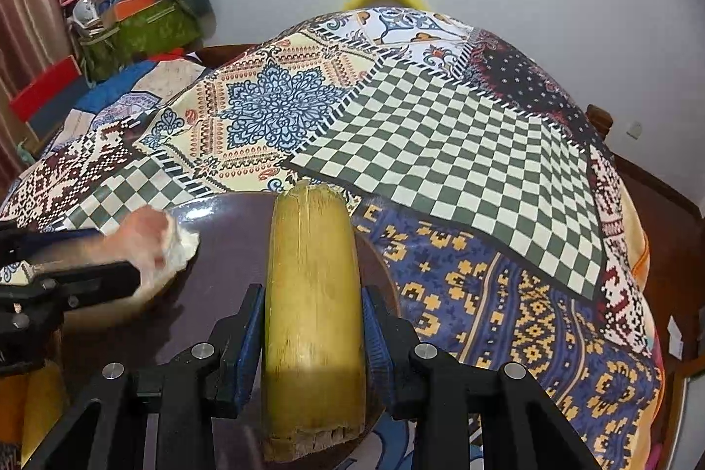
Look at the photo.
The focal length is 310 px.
Does the cut yellow stalk @ (315, 363) stretch wider than 0.014 meters? Write 1 for yes and 0 for no.
Answer:
1
Depth comparison between the brown oval plate and the cut yellow stalk @ (315, 363): which is farther?
Answer:
brown oval plate
